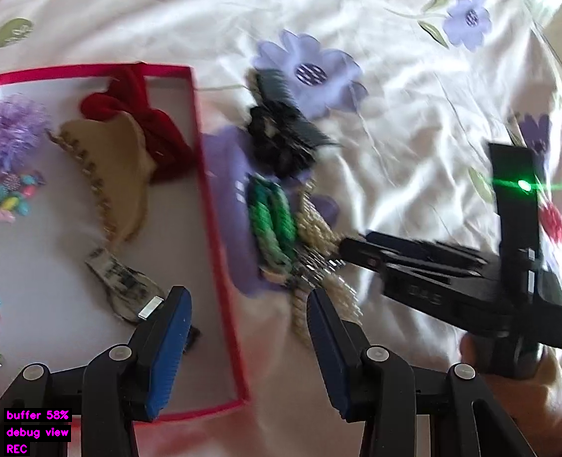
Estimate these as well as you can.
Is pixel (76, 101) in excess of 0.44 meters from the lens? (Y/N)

N

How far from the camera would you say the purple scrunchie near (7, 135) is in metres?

0.152

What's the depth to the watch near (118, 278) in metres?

0.157

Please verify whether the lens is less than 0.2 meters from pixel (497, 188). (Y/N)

Y

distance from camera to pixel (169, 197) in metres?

0.209

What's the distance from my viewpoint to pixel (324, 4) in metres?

0.390

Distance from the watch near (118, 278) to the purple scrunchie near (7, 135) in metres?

0.148

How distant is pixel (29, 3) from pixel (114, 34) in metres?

0.171

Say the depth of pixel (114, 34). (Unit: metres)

0.259

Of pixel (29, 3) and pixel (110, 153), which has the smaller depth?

pixel (110, 153)

